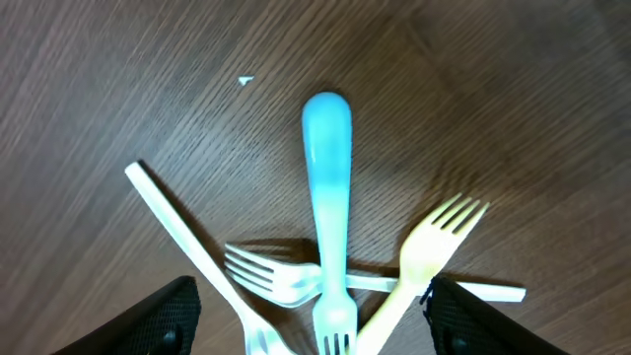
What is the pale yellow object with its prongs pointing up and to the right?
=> It is a fork.
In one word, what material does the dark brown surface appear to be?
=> Wood
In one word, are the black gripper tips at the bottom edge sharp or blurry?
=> Blurry
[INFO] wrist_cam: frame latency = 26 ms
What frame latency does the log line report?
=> The log line reports a frame latency of 26 ms.
Tell me how far into the scene the pale blue utensil at pixel column 327, row 177 sits, measured from the camera. Roughly is fine.
=> 0.15 m
